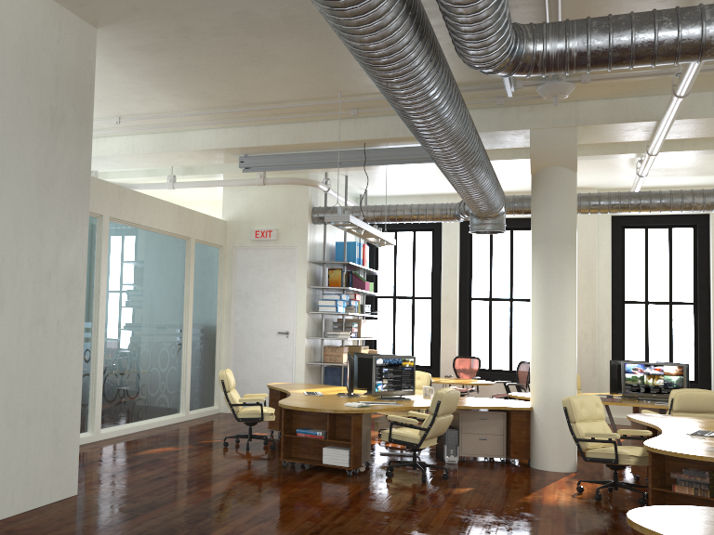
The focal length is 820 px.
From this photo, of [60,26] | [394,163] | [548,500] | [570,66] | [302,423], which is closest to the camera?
[570,66]

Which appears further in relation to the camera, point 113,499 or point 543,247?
point 543,247

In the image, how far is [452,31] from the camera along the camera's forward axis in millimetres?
5194

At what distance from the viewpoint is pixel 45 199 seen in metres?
6.74

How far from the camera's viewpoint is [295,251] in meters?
14.8

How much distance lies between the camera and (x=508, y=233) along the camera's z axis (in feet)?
80.3

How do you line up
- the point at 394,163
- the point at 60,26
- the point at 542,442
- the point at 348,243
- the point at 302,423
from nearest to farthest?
1. the point at 60,26
2. the point at 302,423
3. the point at 542,442
4. the point at 394,163
5. the point at 348,243

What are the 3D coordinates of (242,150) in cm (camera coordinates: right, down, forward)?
(-163, -170, 1186)

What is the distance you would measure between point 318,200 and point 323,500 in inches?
322

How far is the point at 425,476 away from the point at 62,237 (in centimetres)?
473

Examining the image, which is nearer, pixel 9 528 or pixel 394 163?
pixel 9 528

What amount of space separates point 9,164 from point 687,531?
510 centimetres

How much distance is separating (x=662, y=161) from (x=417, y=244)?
33.4 feet

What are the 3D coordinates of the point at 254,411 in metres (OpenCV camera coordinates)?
(-1.31, 1.87, 10.70)

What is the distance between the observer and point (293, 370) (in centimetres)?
1464

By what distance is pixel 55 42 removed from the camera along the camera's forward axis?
6.89 meters

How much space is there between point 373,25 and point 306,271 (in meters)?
10.1

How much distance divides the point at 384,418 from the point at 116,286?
6.31m

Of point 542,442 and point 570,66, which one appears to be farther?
point 542,442

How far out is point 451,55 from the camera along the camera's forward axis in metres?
8.83

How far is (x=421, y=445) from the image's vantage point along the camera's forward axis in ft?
30.8

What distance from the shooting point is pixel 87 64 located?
7.43 meters

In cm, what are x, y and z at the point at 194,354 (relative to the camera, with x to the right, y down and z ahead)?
(-271, 149, 1387)
